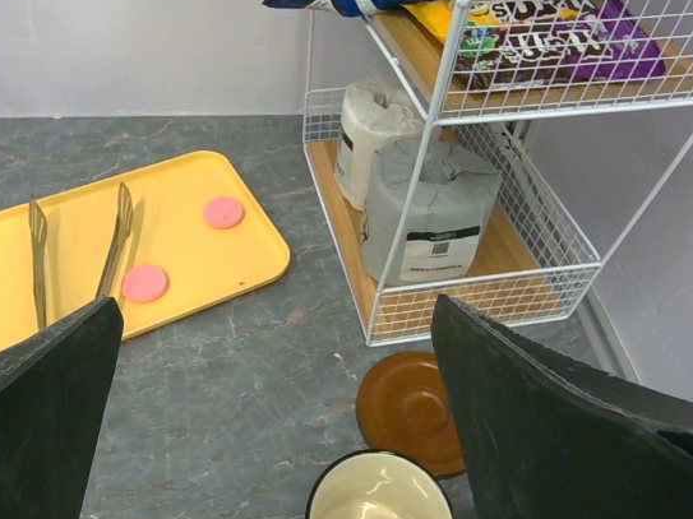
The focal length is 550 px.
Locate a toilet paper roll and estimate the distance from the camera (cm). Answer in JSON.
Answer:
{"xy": [434, 200], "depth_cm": 46.5}

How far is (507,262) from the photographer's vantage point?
22.57 inches

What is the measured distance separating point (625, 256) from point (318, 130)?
380 millimetres

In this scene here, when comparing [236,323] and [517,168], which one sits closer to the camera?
[236,323]

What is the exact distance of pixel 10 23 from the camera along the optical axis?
614 mm

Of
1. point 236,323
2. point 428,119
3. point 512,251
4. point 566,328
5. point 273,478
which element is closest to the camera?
point 428,119

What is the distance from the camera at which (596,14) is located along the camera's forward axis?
0.371 metres

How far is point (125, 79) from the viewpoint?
0.682 meters

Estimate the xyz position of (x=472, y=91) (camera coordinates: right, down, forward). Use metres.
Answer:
(0.071, -0.096, 0.322)

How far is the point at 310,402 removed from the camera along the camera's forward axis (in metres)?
0.468

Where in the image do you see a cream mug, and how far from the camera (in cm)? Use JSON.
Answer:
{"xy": [379, 513], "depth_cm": 39.8}

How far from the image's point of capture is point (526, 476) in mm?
100

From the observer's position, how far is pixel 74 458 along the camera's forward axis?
0.370 ft

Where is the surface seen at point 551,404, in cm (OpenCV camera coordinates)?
(3.2, 2.3, 9.1)

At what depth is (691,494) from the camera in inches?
2.46

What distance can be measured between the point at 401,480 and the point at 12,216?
0.486m

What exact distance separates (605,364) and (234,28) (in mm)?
542

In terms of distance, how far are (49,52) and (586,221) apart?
0.657 meters

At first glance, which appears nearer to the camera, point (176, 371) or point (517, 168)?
point (176, 371)
